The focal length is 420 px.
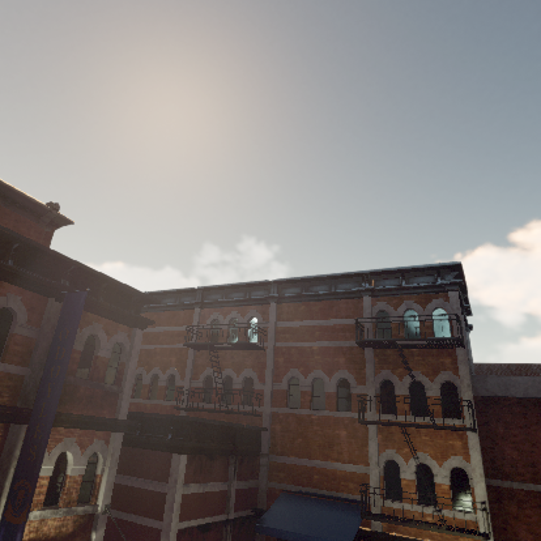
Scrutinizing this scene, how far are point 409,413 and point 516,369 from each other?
8555 millimetres

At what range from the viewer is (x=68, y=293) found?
32.5 feet

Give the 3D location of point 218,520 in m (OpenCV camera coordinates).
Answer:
(-1.68, 7.73, 13.73)

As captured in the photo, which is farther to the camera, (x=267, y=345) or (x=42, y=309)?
(x=267, y=345)

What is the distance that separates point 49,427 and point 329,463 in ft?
32.9

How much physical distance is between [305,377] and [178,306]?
7471 mm

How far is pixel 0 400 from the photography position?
8755mm

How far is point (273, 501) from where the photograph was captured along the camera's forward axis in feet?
51.7

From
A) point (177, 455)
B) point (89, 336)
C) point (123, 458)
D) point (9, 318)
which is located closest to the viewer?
point (9, 318)

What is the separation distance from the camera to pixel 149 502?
12.3 metres

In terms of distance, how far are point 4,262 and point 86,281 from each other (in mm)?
2352

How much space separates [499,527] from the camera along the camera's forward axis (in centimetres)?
1497

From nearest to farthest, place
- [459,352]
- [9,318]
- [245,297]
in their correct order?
[9,318] → [459,352] → [245,297]

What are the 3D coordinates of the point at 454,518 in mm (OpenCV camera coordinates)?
(4835, 6555, 12292)

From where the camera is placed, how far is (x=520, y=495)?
15016 mm

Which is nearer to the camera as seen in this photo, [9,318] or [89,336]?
[9,318]

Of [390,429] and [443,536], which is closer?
[443,536]

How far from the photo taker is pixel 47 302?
990 cm

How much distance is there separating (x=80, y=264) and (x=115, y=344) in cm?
283

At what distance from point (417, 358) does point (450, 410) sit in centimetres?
182

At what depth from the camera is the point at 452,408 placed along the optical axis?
1456cm

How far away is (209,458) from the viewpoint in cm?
1372

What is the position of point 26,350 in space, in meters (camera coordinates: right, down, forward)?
(-5.58, 1.82, 9.35)
